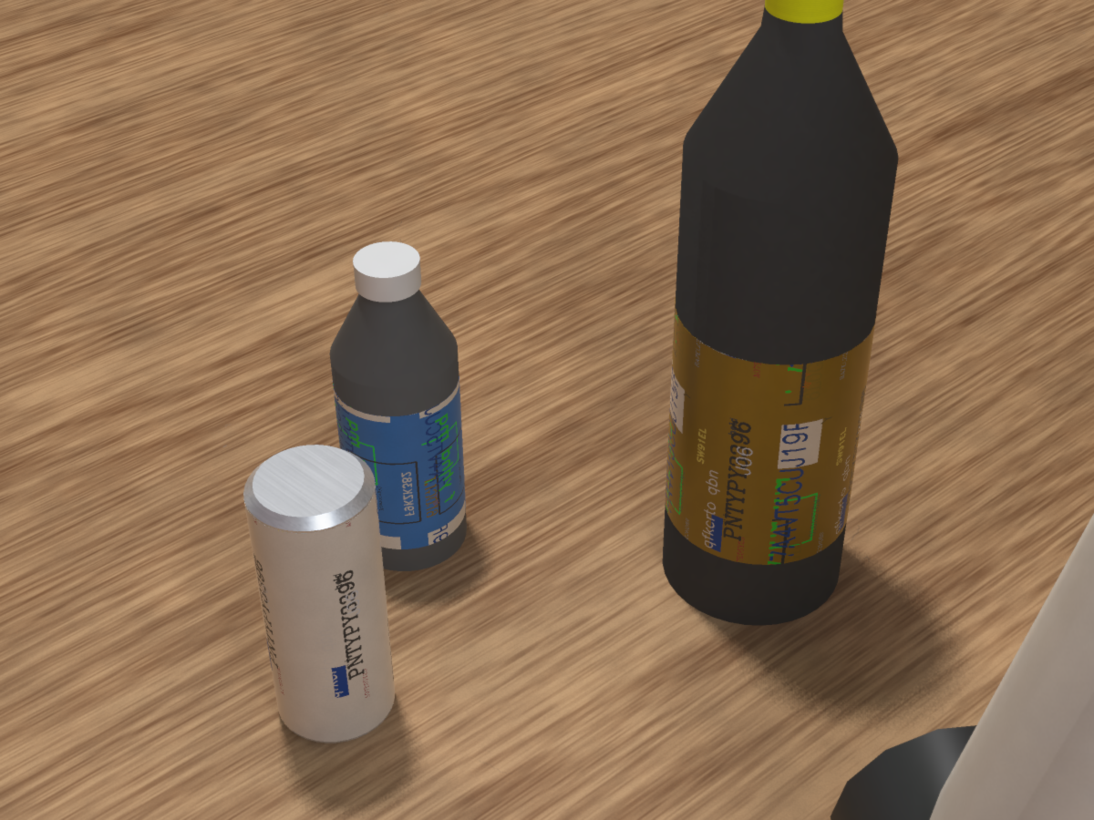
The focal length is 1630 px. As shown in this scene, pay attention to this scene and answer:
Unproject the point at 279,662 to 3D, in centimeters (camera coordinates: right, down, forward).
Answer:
(-11.5, 10.8, 69.7)

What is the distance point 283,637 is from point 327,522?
6.9cm

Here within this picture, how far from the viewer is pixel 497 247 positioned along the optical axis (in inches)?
41.10

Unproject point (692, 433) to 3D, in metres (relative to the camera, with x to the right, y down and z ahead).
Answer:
(0.065, 0.010, 0.728)

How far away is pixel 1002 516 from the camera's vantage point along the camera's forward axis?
83.7 cm

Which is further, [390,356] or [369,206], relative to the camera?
[369,206]

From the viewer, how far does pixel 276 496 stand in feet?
2.133

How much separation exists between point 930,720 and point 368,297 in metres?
0.315

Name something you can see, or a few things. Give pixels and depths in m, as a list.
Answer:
- bottle [774,320]: 0.668 m

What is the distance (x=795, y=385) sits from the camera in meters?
0.689

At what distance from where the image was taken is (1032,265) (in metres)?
1.023

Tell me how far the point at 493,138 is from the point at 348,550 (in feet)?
1.848

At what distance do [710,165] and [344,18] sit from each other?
74.1cm

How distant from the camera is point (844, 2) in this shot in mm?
1335

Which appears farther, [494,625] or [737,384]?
[494,625]

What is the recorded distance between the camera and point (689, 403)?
72.0cm

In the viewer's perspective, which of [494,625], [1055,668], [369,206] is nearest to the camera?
[1055,668]

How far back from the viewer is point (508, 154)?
1.139 m
